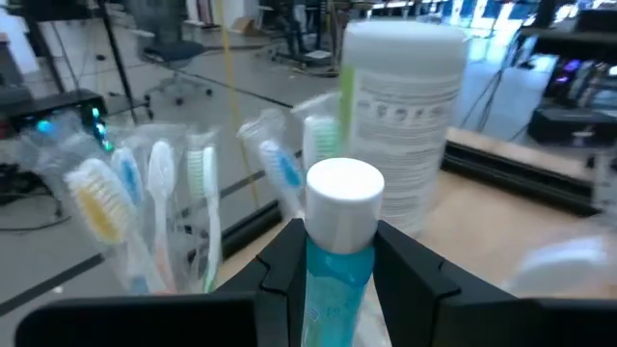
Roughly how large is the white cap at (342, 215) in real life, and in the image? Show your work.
True size ≈ 3.0 cm
Endpoints: (341, 253), (346, 158)
Size in the image = √((346 − 341)² + (253 − 158)²) = 95 px
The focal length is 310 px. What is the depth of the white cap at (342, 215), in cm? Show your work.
Depth = focal length × true size ÷ size in the image = 310 × 3.0 ÷ 95 = 9.8 cm
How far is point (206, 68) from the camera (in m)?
4.04
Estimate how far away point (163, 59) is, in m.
2.85
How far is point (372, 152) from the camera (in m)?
0.28
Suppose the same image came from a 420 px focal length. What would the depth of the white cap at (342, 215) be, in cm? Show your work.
Depth = focal length × true size ÷ size in the image = 420 × 3.0 ÷ 95 = 13.3 cm
